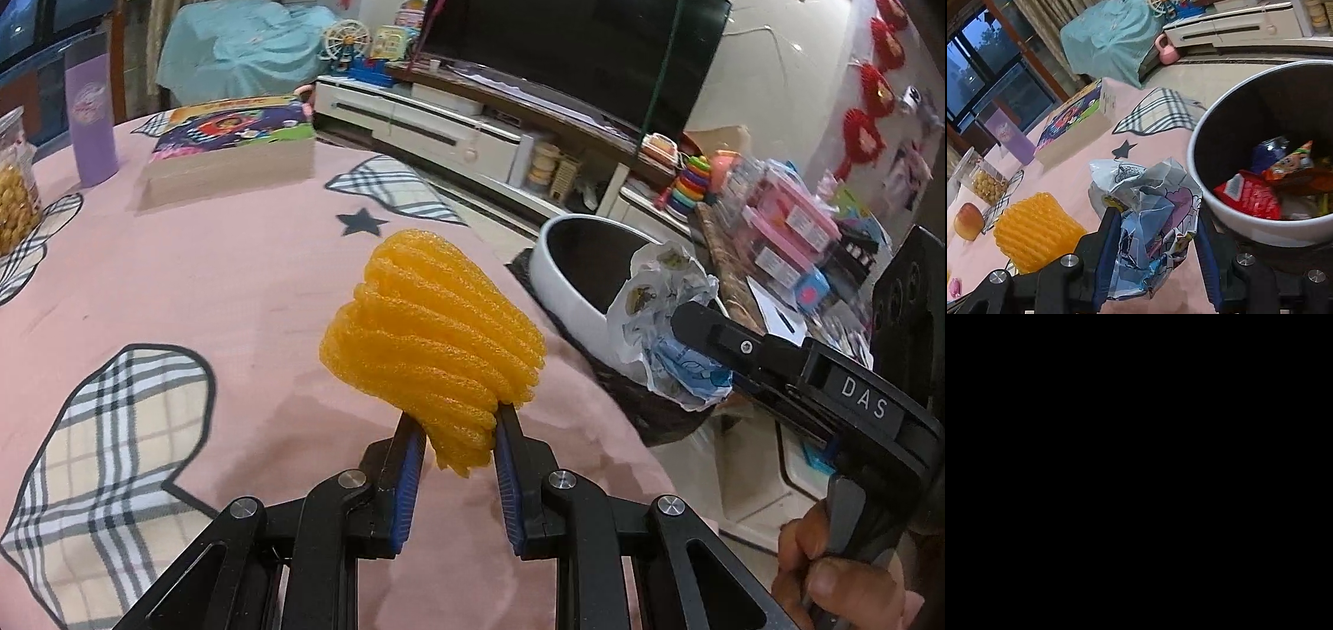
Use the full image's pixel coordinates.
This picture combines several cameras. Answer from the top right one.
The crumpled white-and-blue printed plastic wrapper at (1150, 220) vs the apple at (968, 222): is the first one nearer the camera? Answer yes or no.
Yes
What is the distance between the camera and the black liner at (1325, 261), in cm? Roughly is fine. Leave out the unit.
11
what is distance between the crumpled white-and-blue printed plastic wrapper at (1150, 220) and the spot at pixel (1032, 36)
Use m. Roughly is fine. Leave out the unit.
2.96
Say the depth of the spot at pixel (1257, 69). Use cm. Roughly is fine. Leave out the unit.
120
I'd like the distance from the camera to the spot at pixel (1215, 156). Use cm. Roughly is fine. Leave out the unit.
24
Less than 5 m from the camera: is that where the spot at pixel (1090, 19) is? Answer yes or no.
Yes
